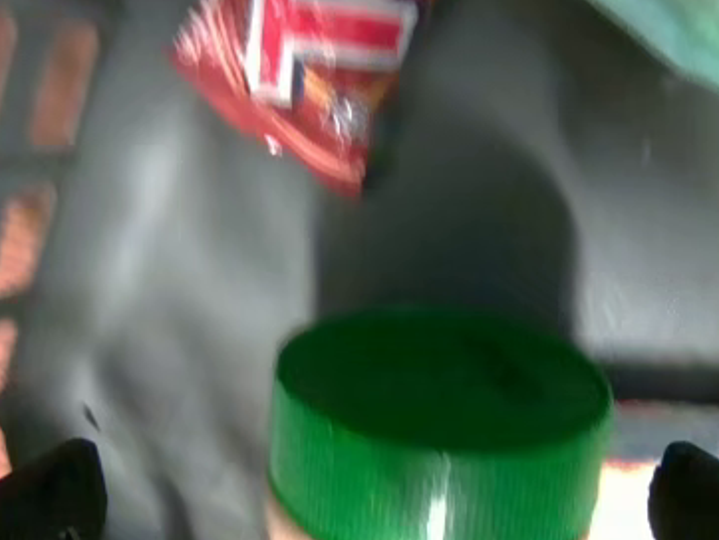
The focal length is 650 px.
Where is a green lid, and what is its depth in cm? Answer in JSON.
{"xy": [439, 427], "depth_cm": 10.7}
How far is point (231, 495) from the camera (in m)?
0.182
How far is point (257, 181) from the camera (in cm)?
15.8
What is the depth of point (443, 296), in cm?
15.8
